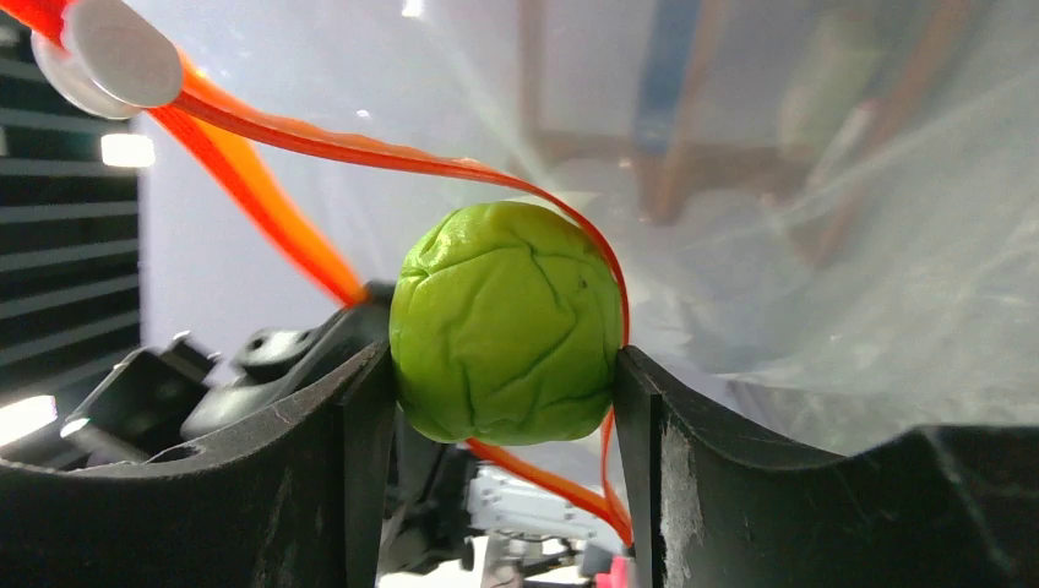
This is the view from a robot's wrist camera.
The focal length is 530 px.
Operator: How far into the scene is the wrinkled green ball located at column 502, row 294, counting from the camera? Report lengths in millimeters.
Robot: Roughly 124 millimeters
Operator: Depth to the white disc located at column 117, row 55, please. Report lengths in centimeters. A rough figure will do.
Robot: Roughly 11 centimeters
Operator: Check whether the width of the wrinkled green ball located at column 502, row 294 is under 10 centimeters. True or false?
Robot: True
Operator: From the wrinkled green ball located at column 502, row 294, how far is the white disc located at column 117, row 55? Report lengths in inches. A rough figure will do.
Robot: Roughly 4 inches
